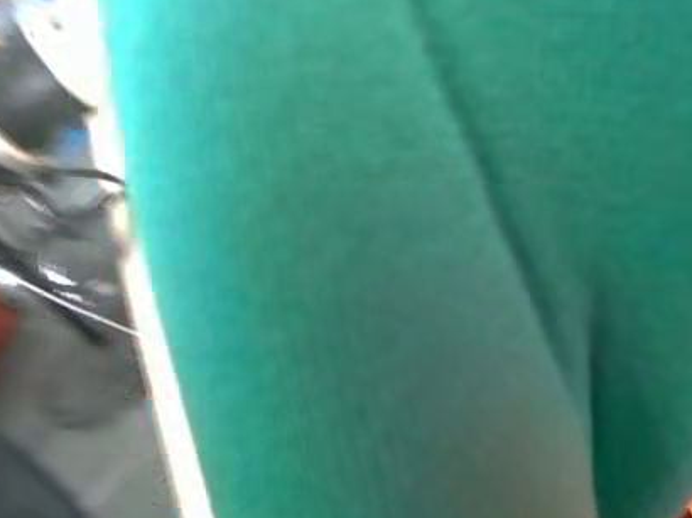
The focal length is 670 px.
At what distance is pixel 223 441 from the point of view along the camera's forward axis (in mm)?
55

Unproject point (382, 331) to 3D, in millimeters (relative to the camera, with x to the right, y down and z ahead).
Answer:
(3, 6, 52)

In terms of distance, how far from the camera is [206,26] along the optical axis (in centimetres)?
5.4

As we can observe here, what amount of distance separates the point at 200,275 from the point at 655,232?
3.9cm

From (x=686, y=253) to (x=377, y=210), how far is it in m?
0.028

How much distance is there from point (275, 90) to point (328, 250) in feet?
0.044

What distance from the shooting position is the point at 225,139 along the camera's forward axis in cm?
5.4

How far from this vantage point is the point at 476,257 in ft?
0.177

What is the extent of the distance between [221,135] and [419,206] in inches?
0.65

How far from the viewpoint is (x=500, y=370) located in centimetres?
5.3

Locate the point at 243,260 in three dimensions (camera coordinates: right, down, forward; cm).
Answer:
(-0.8, 0.0, 5.3)

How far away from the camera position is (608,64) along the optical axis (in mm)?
56

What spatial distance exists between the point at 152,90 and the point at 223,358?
2.3 cm

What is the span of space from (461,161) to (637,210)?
0.017 meters

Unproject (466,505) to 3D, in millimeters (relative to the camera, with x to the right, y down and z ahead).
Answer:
(10, 20, 52)

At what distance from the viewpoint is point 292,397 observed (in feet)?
0.171

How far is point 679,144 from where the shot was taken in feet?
0.182

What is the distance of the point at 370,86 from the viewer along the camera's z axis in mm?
54
